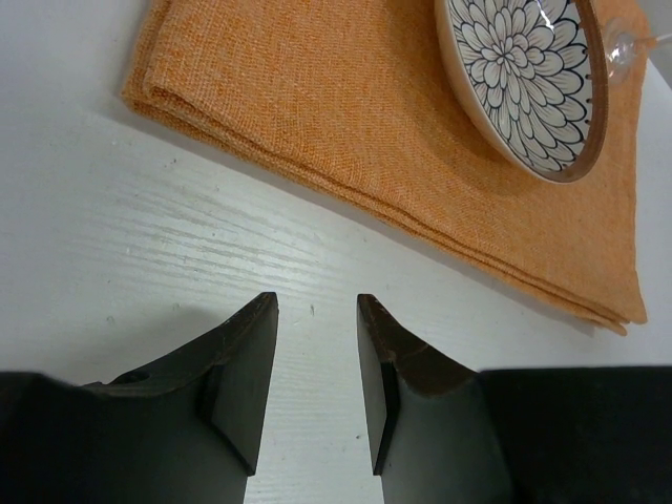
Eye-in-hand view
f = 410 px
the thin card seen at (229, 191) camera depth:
no thin card visible
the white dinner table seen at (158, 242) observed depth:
16.5 centimeters
